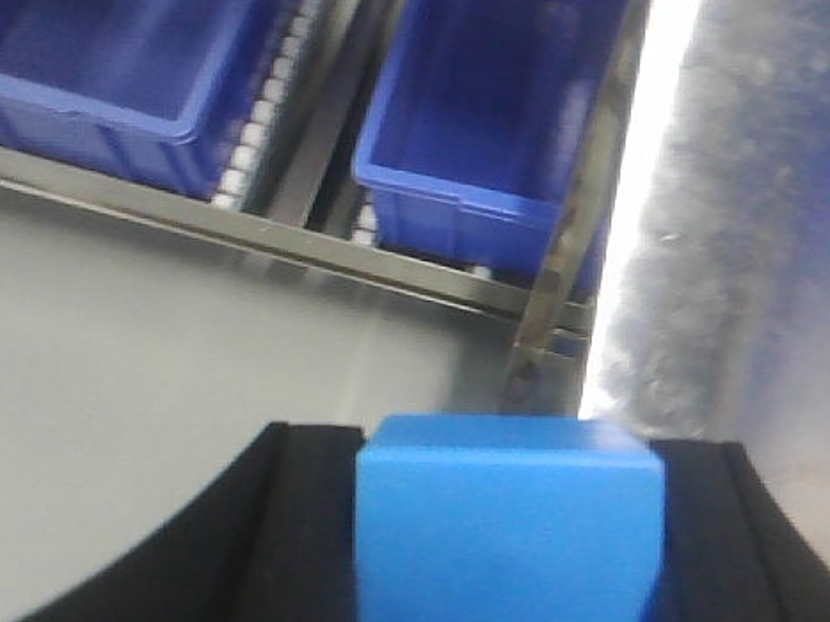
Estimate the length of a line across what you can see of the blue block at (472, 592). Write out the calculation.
Real span ~ 3.1 cm
Opposite edges: (360, 591), (651, 595)
Span in the image = sqrt((651 - 360)**2 + (595 - 591)**2) = 291 px
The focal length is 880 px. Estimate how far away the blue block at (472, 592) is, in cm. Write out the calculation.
Depth = focal length * real span / span in the image = 880 * 3.1 / 291 = 9.4 cm
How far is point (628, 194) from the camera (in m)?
0.367
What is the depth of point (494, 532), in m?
0.092
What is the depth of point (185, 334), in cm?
114.9
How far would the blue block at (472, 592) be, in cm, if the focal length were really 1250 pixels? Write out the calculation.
Depth = focal length * real span / span in the image = 1250 * 3.1 / 291 = 13.3 cm
